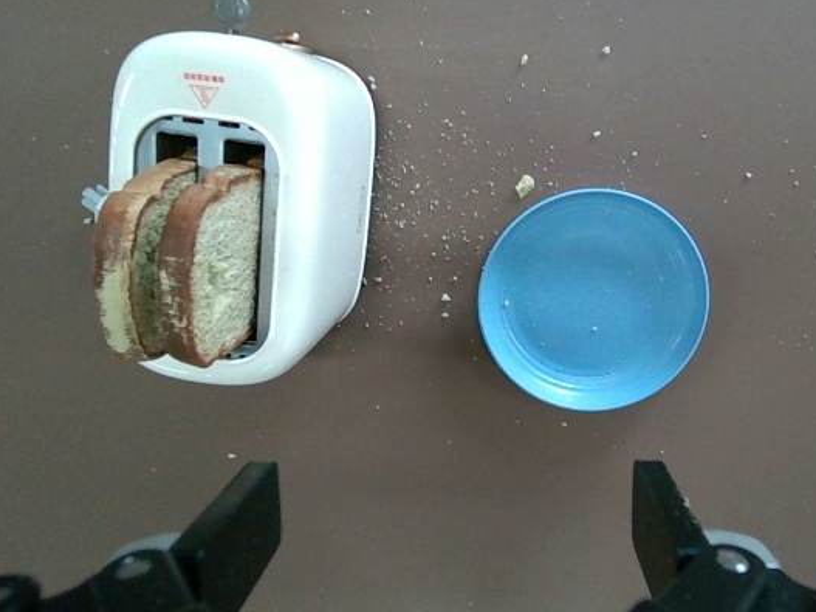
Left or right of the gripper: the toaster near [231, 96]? Left, no doubt.
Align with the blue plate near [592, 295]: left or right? Should be right.
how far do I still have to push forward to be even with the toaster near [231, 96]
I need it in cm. Around 19.7 centimeters to go.
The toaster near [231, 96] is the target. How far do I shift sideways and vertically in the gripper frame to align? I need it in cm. It's 14.5 centimeters left and 13.3 centimeters up in the gripper's frame.
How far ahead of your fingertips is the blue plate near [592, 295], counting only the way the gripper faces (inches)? Around 14.4 inches forward.
